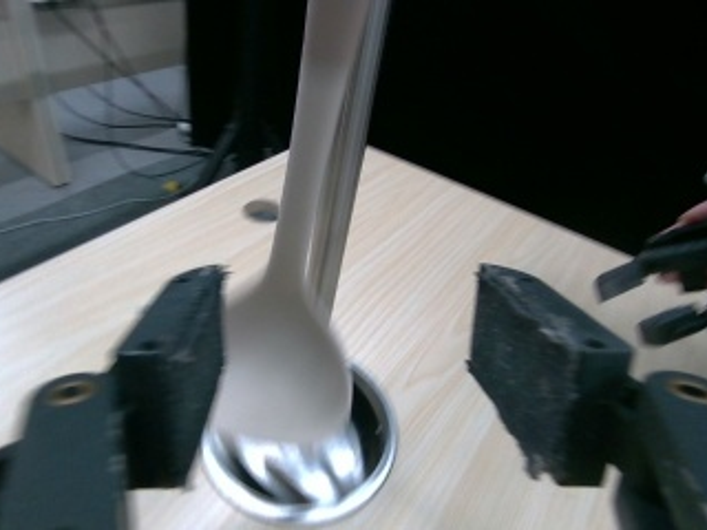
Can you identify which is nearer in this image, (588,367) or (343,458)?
(588,367)

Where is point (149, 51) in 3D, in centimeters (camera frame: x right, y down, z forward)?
(-68.3, -71.3, 154.2)

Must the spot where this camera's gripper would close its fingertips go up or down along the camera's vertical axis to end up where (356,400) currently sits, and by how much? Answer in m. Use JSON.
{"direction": "down", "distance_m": 0.098}

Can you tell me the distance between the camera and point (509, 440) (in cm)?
38.4

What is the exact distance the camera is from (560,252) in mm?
606

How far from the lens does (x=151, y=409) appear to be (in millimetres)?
68

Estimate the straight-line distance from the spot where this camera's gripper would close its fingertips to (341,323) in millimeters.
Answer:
335

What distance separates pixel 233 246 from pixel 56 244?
1106 millimetres

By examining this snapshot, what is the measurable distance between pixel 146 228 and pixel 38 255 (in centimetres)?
103.0

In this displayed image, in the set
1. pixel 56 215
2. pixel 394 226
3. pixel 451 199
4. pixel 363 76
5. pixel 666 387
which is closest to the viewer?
pixel 666 387

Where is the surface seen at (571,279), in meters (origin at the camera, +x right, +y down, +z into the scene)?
(0.245, 0.016, 0.566)

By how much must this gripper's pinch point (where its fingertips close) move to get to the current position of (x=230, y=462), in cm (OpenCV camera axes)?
(-8.3, 12.7, 20.5)

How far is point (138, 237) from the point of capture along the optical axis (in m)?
0.489

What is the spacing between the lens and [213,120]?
161.6 centimetres

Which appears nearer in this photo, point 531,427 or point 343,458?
point 531,427

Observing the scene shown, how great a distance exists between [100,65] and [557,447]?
172.3 centimetres

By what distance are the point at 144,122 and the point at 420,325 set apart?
185.8 centimetres

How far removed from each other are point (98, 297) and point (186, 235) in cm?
12.1

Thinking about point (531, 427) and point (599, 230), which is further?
point (599, 230)

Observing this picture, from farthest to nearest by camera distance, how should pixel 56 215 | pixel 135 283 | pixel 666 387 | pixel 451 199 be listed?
pixel 56 215, pixel 451 199, pixel 135 283, pixel 666 387

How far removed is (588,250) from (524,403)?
596mm

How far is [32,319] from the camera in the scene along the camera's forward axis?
0.382 metres

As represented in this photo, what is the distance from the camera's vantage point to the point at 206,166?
1.460 metres

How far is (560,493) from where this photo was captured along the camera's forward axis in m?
0.357

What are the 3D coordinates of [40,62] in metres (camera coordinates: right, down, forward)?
(-0.896, -0.581, 1.293)

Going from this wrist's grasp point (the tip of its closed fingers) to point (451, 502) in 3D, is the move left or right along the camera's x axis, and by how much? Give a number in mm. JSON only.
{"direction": "right", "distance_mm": 67}

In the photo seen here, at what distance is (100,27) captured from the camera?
1.378 metres
